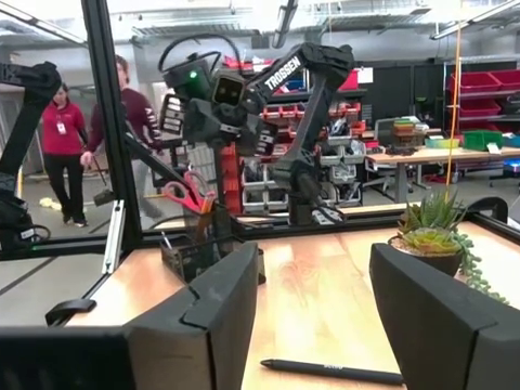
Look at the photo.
> How far must you still advance to be level with the black pen near x=323, y=369 in centimeters? Leave out the unit.
16.6
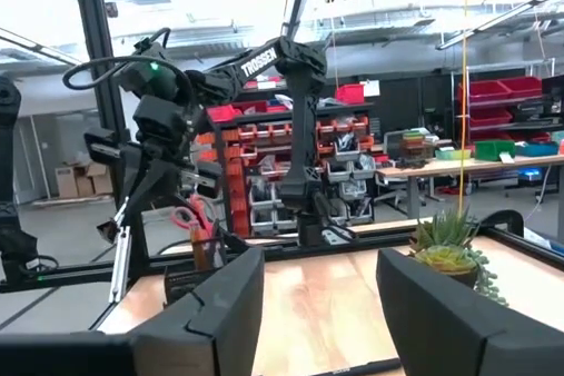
> How far must you still advance to be level with the black pen near x=378, y=366 in centimeters? Leave out the unit.
19.7
